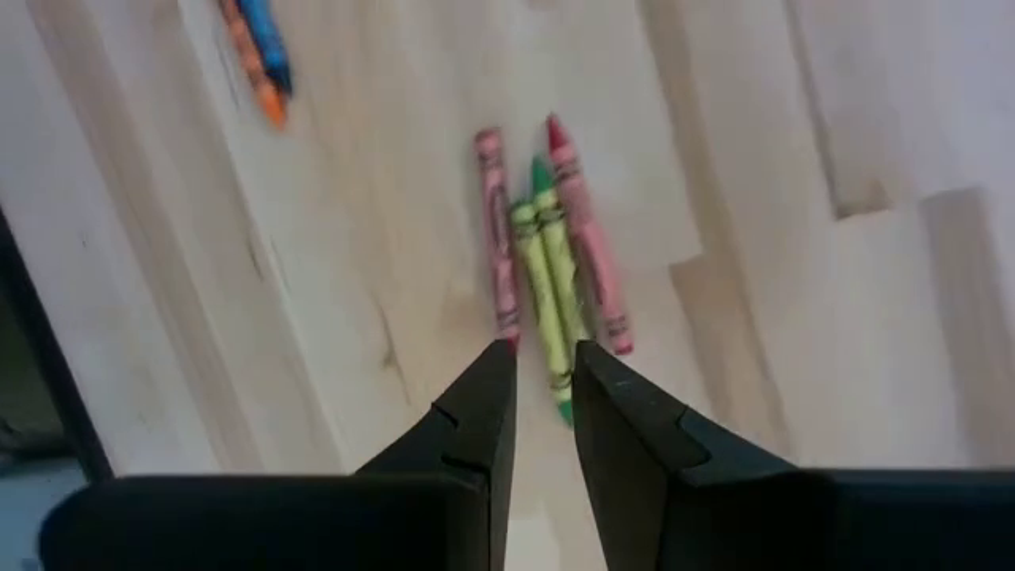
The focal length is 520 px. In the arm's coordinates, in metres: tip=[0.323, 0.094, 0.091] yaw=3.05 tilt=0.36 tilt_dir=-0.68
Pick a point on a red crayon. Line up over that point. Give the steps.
Red crayon: pixel (582, 227)
Where the gripper would land: (605, 294)
Offset right in the image: about -0.009 m
Offset up in the image: about 0.025 m
Image right, in the arm's axes = (cos(yaw), sin(yaw)) = (cos(3.05), sin(3.05)) = (-0.996, 0.091)
Image up, in the arm's axes = (-sin(yaw), cos(yaw)) = (-0.091, -0.996)
Move = offset right * image right + offset up * image up = -0.009 * (-0.996, 0.091) + 0.025 * (-0.091, -0.996) = (0.007, -0.026) m
Goal = tip + move = (0.323, 0.094) + (0.007, -0.026) = (0.330, 0.068) m
Length of the move = sqrt(0.007^2 + (-0.026)^2) = 0.027 m
Lined up to begin with (within 0.02 m)? 0.027 >= 0.02, so no
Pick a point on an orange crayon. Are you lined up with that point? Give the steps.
Orange crayon: pixel (270, 97)
Where the gripper would land: (605, 294)
Offset right in the image: about -0.135 m
Offset up in the image: about 0.077 m
Image right, in the arm's axes = (cos(yaw), sin(yaw)) = (cos(3.05), sin(3.05)) = (-0.996, 0.091)
Image up, in the arm's axes = (-sin(yaw), cos(yaw)) = (-0.091, -0.996)
Move = offset right * image right + offset up * image up = -0.135 * (-0.996, 0.091) + 0.077 * (-0.091, -0.996) = (0.127, -0.089) m
Goal = tip + move = (0.323, 0.094) + (0.127, -0.089) = (0.450, 0.005) m
Length of the move = sqrt(0.127^2 + (-0.089)^2) = 0.155 m
Lined up (within 0.02 m)? 0.155 >= 0.02, so no
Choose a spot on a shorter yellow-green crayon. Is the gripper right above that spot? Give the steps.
Shorter yellow-green crayon: pixel (524, 213)
Where the gripper would land: (605, 294)
Offset right in the image: about -0.030 m
Offset up in the image: about 0.030 m
Image right, in the arm's axes = (cos(yaw), sin(yaw)) = (cos(3.05), sin(3.05)) = (-0.996, 0.091)
Image up, in the arm's axes = (-sin(yaw), cos(yaw)) = (-0.091, -0.996)
Move = offset right * image right + offset up * image up = -0.030 * (-0.996, 0.091) + 0.030 * (-0.091, -0.996) = (0.027, -0.033) m
Goal = tip + move = (0.323, 0.094) + (0.027, -0.033) = (0.350, 0.061) m
Length of the move = sqrt(0.027^2 + (-0.033)^2) = 0.043 m
Lined up (within 0.02 m)? 0.043 >= 0.02, so no
